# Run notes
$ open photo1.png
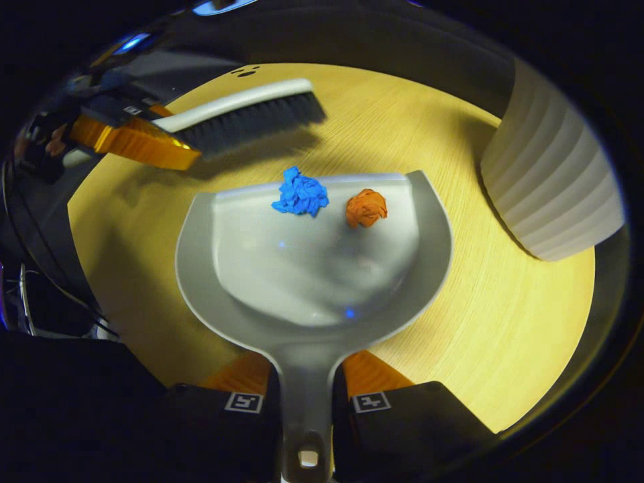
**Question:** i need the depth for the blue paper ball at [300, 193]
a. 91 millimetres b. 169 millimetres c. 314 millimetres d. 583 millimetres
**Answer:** b

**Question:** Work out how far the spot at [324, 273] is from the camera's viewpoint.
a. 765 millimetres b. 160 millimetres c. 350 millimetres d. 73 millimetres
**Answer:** b

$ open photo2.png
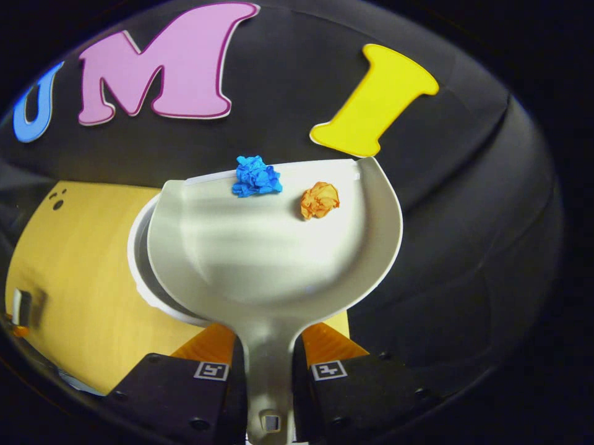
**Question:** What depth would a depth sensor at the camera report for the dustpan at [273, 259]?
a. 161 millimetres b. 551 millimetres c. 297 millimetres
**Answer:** a

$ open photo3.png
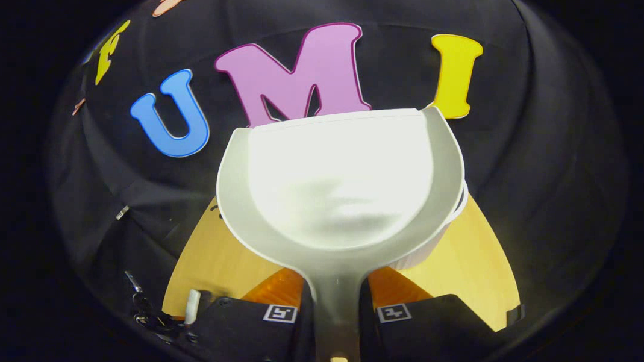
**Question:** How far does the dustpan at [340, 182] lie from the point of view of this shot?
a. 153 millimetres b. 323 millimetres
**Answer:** a

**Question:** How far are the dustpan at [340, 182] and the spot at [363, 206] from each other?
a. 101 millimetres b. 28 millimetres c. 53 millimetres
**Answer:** b

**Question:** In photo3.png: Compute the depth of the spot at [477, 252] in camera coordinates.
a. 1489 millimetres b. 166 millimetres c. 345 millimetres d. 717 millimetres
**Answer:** c

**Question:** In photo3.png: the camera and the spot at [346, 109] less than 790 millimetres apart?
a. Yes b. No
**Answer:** a

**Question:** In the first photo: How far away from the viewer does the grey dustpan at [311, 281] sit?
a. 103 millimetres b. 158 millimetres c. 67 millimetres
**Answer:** b

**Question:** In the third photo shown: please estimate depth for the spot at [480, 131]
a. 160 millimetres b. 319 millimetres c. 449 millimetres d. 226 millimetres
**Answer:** c

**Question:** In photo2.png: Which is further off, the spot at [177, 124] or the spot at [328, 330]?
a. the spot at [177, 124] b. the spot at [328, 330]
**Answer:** a

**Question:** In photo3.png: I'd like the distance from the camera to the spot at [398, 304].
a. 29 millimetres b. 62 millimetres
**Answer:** b

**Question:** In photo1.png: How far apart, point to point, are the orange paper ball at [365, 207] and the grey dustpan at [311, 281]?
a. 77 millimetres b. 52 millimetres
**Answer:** a

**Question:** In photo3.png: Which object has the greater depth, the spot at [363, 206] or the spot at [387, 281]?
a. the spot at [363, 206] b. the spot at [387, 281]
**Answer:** a

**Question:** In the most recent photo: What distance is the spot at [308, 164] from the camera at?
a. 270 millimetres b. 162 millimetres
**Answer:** b

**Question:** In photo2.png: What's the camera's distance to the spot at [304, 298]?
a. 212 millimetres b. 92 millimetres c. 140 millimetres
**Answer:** c

